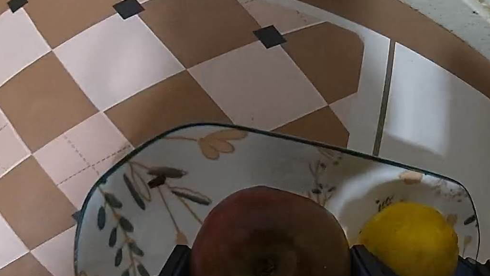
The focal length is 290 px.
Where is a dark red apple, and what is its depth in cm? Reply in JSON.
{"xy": [269, 263], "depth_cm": 9.9}
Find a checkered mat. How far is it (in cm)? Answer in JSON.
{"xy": [83, 76], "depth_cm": 13.0}
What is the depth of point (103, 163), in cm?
14.0
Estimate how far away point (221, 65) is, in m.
0.150
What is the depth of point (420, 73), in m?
0.184
